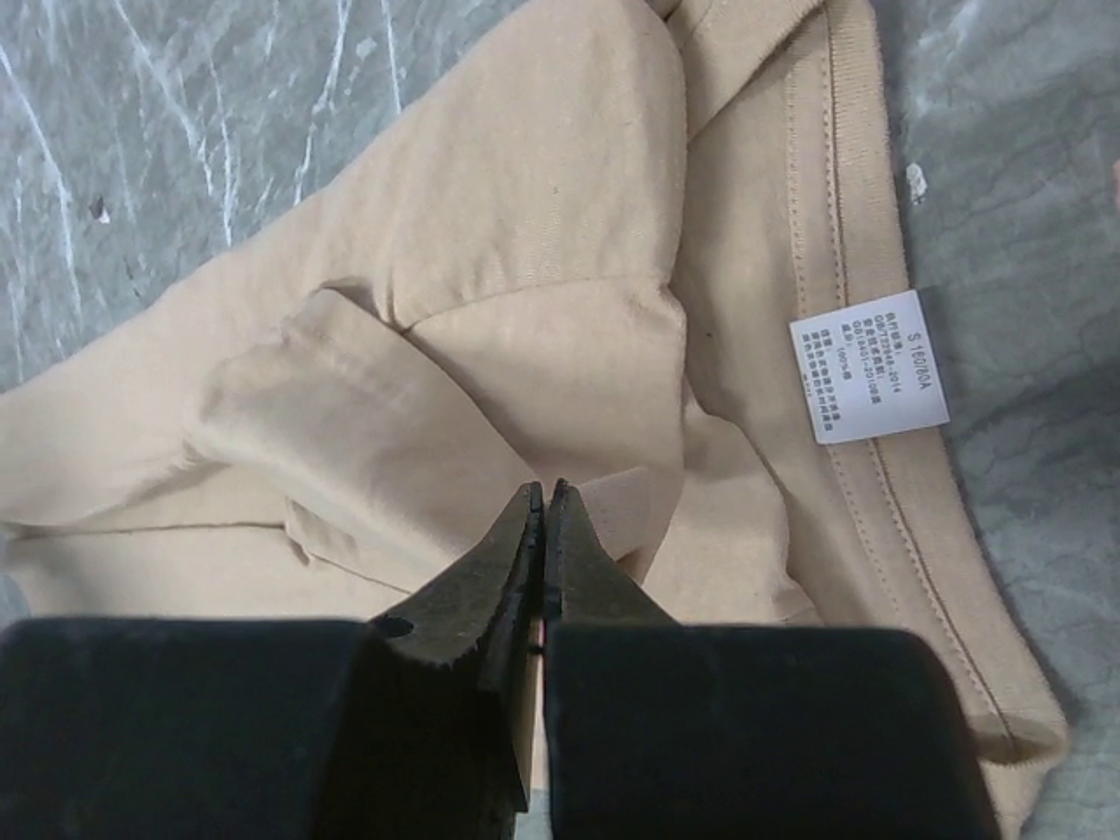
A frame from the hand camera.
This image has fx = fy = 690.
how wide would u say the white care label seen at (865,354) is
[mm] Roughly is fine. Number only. 30
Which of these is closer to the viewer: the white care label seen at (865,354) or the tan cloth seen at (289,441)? white care label
